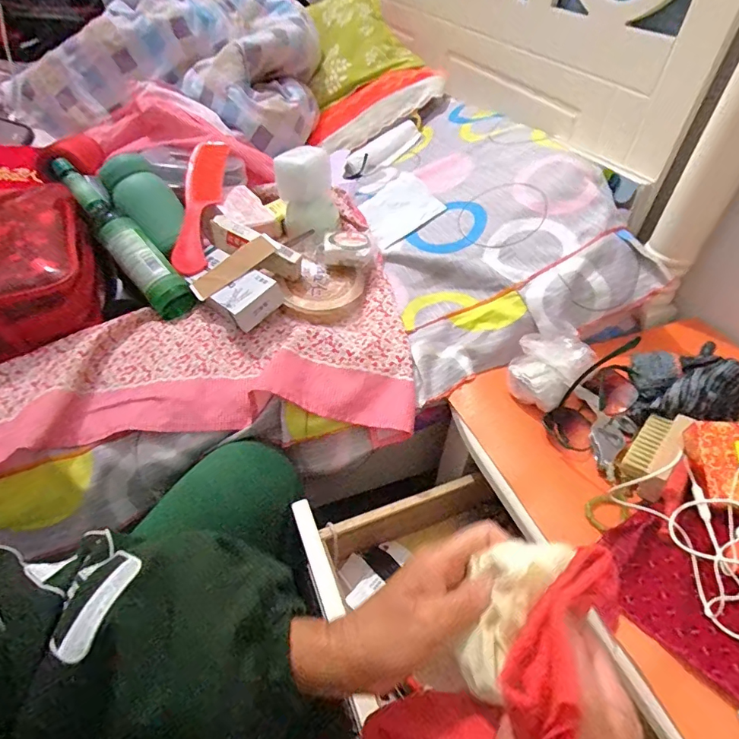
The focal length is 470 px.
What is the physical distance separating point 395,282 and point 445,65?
0.63 meters

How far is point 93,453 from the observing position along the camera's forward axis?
0.46m

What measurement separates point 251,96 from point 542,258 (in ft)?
1.71

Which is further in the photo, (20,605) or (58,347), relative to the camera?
(58,347)

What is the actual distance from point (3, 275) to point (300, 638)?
460 mm

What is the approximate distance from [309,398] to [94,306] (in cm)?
27.2

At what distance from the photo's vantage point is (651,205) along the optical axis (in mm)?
628

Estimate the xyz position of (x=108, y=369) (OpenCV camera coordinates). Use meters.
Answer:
(-0.278, 0.000, 0.497)

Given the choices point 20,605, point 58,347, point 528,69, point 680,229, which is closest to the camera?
point 20,605

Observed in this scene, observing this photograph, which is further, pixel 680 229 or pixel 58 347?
pixel 680 229

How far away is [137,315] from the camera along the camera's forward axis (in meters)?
0.55

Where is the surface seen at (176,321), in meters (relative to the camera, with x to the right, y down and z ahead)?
(-0.227, -0.057, 0.548)

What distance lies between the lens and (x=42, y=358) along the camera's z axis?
490 mm

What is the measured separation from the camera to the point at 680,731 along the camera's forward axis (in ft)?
1.04

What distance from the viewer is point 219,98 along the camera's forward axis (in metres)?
0.74

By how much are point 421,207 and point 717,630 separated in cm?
58.7

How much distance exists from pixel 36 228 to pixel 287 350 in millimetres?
343

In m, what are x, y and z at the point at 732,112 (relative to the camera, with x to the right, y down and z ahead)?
(0.395, -0.279, 0.508)

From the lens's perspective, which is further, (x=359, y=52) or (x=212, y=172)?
(x=359, y=52)

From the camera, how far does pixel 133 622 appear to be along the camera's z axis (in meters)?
0.29

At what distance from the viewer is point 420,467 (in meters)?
0.68

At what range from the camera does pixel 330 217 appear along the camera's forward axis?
65.0cm

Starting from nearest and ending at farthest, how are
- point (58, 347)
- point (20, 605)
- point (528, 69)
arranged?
1. point (20, 605)
2. point (58, 347)
3. point (528, 69)
